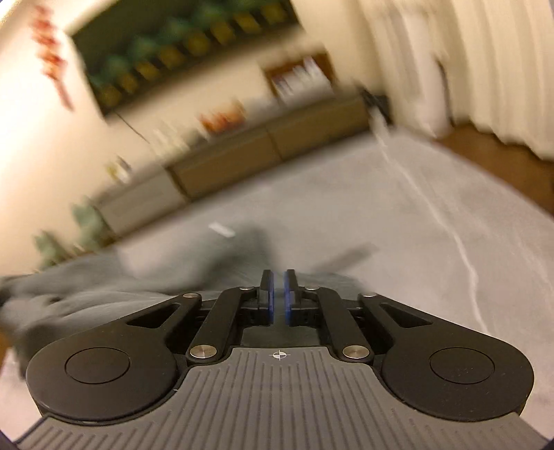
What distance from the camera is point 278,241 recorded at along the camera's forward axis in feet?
1.149

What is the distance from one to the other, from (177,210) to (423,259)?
4.814 feet

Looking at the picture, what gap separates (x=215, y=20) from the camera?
1.115m

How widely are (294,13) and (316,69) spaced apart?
431 millimetres

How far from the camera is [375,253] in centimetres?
26.6

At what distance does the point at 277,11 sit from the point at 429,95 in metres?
1.014

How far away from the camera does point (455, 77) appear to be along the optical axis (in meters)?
1.114

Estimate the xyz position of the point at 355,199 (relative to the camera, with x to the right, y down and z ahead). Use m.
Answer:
(0.103, -0.039, 0.360)

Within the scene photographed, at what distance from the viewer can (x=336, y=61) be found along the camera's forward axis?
4.673 ft

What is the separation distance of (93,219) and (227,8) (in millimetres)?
1739

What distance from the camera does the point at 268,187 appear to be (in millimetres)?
498

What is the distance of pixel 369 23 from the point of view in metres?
1.118

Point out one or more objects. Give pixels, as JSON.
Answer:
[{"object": "shorts", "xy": [104, 294]}]

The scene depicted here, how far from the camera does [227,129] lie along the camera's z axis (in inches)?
50.66

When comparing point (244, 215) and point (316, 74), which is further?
point (316, 74)

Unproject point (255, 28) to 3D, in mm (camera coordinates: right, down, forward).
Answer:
(-161, -1161, 1186)

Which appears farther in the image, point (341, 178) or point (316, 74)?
point (316, 74)

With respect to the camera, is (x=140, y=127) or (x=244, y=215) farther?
(x=140, y=127)
